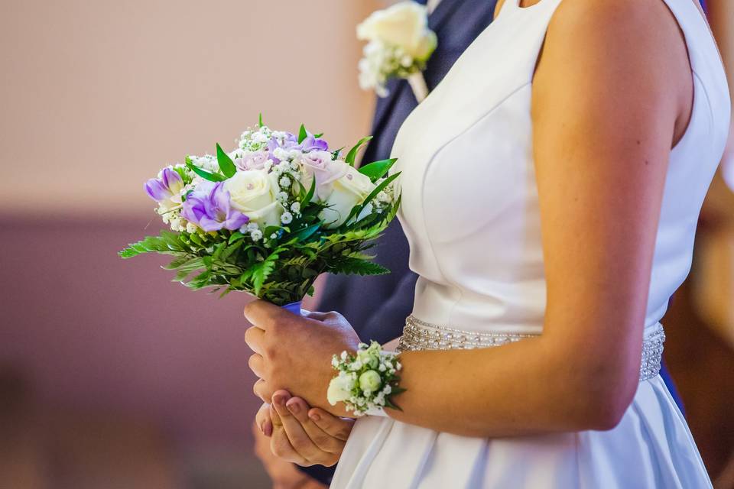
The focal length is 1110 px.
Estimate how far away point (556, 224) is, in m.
0.89
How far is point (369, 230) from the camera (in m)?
1.04
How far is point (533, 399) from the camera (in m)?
0.92
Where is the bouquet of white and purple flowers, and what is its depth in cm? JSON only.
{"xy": [271, 215], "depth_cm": 102.5}
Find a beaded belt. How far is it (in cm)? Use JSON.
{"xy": [485, 338], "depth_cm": 104.0}
